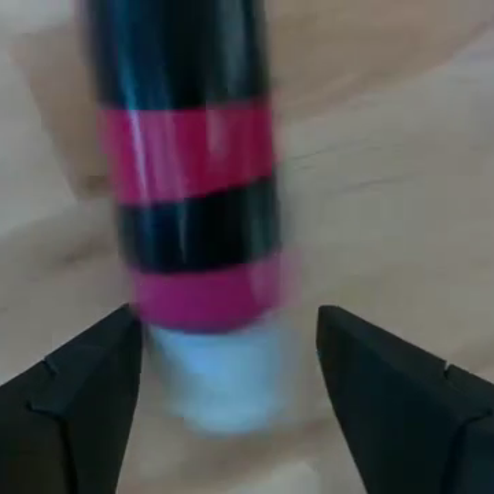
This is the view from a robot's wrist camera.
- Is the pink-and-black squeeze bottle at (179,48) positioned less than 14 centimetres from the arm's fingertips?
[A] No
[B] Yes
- B
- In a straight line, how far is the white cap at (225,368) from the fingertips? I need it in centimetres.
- 1.1 centimetres
